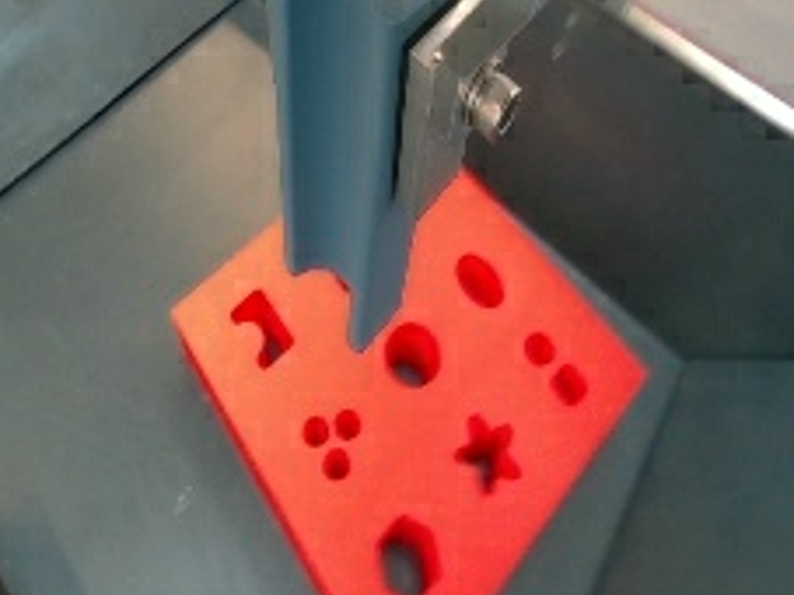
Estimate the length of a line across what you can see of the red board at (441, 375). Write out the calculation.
Real size ≈ 23.3 cm
Edge pixels: (277, 513), (562, 275)
Size in pixels = sqrt((562 - 277)^2 + (513 - 275)^2) = 371 px
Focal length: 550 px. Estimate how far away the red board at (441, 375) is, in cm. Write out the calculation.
Distance = focal length * real size / size in pixels = 550 * 23.3 / 371 = 34.5 cm
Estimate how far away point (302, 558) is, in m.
0.34
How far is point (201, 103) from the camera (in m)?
0.52
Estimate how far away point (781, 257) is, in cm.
35.2
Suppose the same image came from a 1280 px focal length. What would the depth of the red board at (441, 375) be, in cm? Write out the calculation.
Distance = focal length * real size / size in pixels = 1280 * 23.3 / 371 = 80.4 cm
